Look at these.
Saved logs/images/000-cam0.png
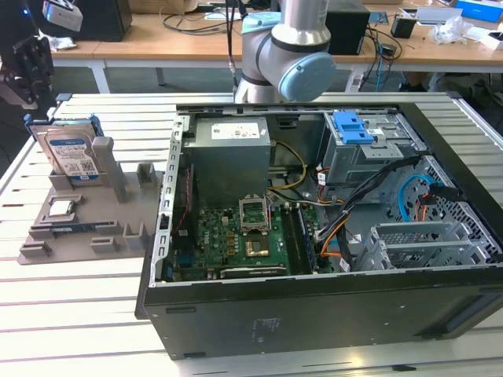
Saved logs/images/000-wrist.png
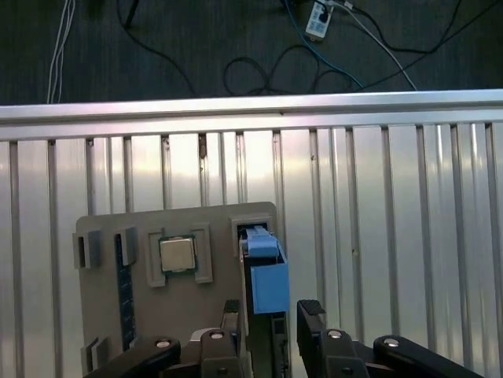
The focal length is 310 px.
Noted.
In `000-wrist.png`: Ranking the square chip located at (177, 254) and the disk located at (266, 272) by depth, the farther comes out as the square chip.
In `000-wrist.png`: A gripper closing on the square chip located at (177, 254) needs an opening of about 3.3 centimetres.
